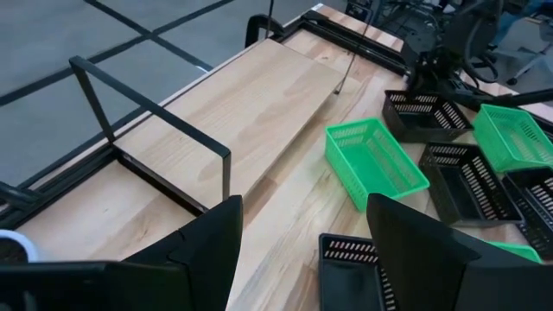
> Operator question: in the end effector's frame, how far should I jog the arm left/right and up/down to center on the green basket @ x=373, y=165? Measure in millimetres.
Move the gripper 162 millimetres right and 132 millimetres down.
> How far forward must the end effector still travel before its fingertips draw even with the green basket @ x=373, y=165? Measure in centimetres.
Around 38.2 centimetres forward.
